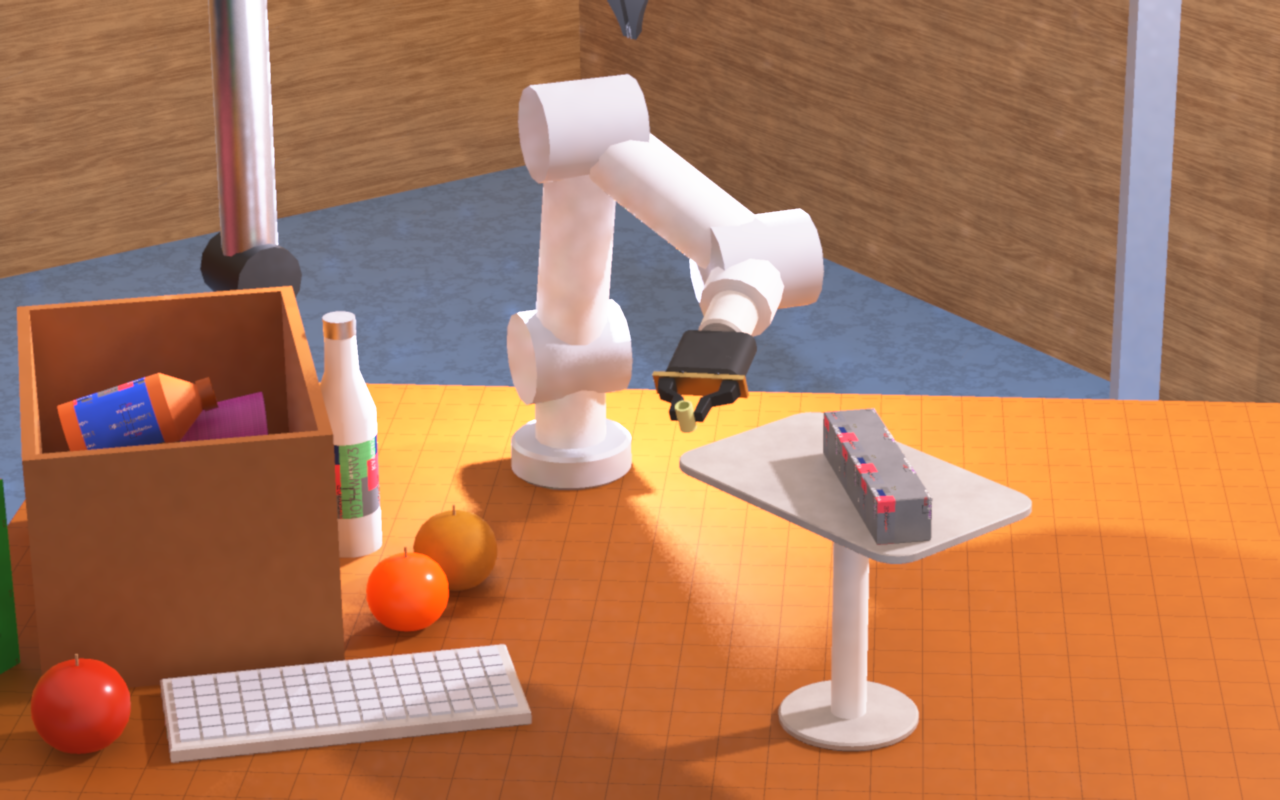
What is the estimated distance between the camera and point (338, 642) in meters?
2.685

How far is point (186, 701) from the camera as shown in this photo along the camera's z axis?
2.600m

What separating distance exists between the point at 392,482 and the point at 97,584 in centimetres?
50.3

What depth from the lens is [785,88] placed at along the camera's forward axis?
20.577 feet

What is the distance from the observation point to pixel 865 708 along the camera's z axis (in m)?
2.585

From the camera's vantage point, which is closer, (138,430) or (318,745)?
(318,745)

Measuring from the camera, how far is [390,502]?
3.023 metres

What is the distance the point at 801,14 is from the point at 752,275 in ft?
11.101

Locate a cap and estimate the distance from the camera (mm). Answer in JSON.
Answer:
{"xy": [685, 416], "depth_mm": 2750}

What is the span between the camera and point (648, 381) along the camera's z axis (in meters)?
5.668

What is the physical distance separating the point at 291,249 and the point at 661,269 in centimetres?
77.9

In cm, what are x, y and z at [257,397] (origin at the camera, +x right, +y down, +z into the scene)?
(-36.1, -0.2, 290.1)

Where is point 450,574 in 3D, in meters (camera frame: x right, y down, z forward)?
(-0.172, 0.159, 2.799)

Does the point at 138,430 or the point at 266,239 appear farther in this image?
the point at 266,239

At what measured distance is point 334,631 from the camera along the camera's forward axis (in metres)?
2.680

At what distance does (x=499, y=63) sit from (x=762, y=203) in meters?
0.736

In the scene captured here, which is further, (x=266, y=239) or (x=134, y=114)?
(x=134, y=114)

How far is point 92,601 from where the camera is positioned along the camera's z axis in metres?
2.625
